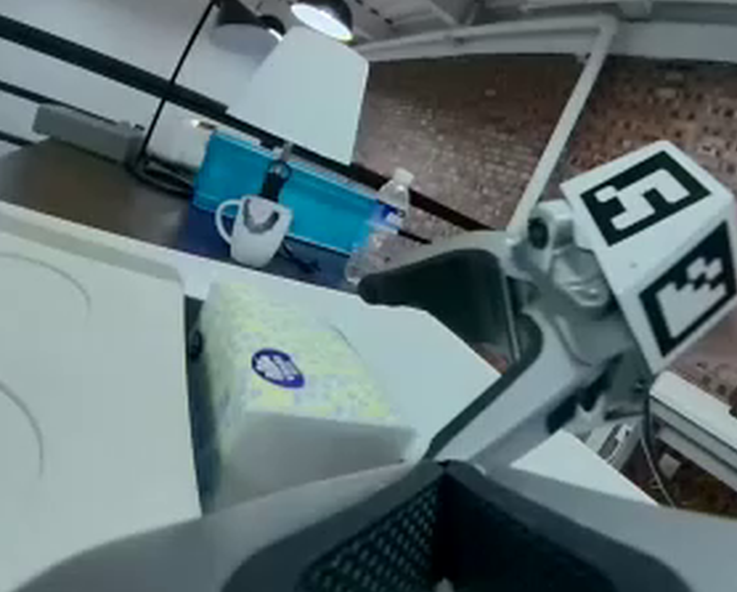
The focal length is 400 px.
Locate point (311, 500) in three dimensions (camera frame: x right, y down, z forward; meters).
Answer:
(-0.014, 0.046, 0.088)

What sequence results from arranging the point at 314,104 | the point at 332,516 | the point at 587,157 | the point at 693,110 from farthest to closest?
the point at 587,157 > the point at 693,110 > the point at 314,104 > the point at 332,516

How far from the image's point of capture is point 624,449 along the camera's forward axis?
4.429 feet

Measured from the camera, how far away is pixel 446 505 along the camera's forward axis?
0.324 ft

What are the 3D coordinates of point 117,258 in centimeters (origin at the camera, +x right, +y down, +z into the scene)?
(-15.8, -2.1, 23.9)

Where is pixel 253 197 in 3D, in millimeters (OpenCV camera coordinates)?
(-170, -140, 573)

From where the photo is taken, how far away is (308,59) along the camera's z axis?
0.555 metres

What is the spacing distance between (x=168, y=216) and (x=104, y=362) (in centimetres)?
55.5

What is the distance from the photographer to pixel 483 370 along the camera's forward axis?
1.841 ft

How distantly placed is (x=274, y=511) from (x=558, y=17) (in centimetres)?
337.0

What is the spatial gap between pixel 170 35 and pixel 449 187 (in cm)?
429.1

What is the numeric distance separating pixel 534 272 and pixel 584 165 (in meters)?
2.342

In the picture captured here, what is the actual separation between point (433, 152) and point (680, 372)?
2.599 metres

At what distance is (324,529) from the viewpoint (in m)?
0.074

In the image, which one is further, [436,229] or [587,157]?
[436,229]

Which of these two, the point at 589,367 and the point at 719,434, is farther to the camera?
the point at 719,434

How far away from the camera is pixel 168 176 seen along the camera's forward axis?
0.875 metres

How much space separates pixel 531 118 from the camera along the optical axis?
249.5 cm

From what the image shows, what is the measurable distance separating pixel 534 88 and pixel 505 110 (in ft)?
0.911

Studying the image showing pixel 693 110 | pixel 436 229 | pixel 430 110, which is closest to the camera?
pixel 693 110

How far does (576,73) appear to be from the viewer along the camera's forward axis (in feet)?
7.319

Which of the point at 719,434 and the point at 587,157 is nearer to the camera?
the point at 719,434

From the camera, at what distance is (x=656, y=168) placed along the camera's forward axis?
149 millimetres
